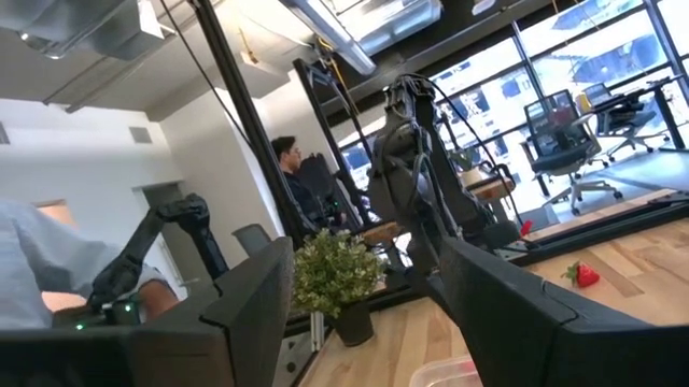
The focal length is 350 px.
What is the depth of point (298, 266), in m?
0.645
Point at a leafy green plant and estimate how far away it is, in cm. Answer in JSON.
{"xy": [338, 270], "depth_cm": 62.6}
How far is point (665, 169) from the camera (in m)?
3.505
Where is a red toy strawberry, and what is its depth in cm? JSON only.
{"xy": [585, 277], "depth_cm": 53.0}
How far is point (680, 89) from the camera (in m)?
3.731
